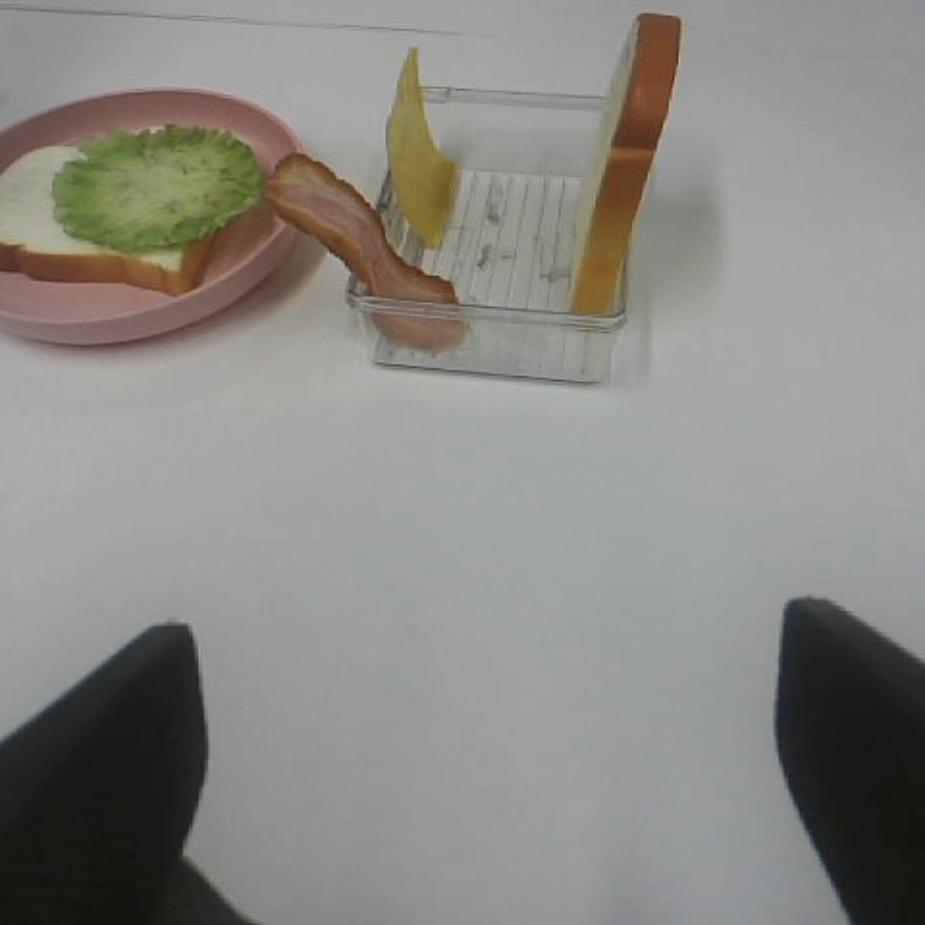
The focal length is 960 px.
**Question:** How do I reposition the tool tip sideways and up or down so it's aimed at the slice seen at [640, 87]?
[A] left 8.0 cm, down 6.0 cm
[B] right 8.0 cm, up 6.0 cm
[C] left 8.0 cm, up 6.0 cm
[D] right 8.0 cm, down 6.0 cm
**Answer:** [B] right 8.0 cm, up 6.0 cm

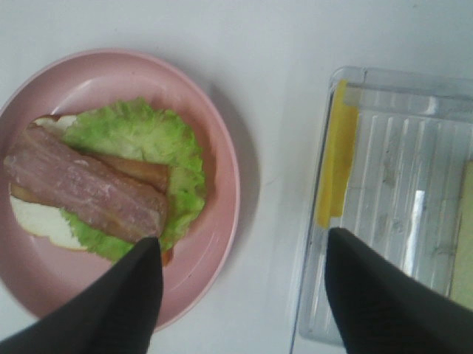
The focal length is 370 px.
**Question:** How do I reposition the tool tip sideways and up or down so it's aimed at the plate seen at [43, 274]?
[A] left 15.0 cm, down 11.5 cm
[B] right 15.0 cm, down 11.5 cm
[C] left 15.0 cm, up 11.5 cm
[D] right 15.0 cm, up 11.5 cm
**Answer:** [A] left 15.0 cm, down 11.5 cm

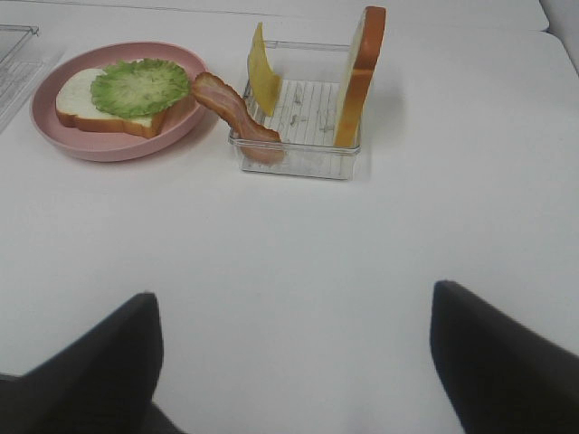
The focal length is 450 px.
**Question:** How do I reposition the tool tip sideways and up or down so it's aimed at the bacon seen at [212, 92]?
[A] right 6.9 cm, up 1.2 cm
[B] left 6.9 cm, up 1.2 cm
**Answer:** [B] left 6.9 cm, up 1.2 cm

